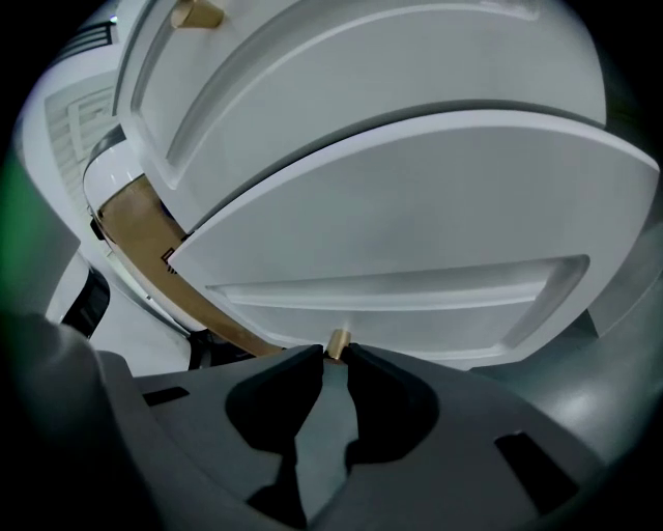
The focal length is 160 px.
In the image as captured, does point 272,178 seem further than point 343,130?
Yes

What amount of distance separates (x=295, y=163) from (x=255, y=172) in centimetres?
3.2

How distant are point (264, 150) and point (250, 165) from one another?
0.015 metres

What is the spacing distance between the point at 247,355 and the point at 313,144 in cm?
76.8

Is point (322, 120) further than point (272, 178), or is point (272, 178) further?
point (272, 178)

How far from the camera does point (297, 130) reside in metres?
0.062

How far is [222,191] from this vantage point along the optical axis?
0.325 feet

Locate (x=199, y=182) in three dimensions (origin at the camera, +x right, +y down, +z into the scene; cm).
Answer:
(-11.3, -7.1, 9.8)

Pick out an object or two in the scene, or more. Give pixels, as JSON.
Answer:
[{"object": "white cabinet door", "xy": [414, 206]}]

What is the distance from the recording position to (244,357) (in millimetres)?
582

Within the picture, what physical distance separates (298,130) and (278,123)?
13 mm

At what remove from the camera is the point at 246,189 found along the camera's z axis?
0.095 m

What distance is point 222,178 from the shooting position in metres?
0.092

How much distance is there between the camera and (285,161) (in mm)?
75

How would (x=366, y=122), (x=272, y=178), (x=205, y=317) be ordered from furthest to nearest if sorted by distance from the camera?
1. (x=205, y=317)
2. (x=272, y=178)
3. (x=366, y=122)

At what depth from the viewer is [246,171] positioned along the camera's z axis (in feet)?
0.276

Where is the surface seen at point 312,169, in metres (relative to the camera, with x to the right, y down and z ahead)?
(-0.010, -0.047, 0.068)

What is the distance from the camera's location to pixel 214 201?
0.366ft
